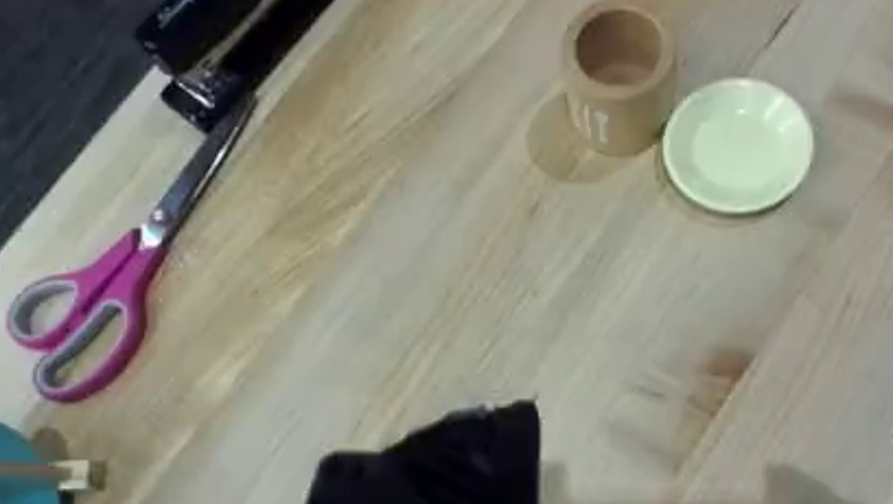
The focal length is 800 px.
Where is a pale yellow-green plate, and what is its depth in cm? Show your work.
Pixel: (738, 147)
Opposite edges: (673, 114), (802, 179)
Size in pixels = √((802 − 673)² + (179 − 114)²) = 144 px
Actual size ≈ 7.8 cm
Depth = focal length × actual size ÷ size in pixels = 800 × 7.8 ÷ 144 = 43.3 cm
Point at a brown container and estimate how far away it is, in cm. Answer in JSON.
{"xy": [618, 58], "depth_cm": 43.1}
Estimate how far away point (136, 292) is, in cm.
45.1
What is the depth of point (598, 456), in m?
0.410
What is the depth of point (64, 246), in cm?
47.4
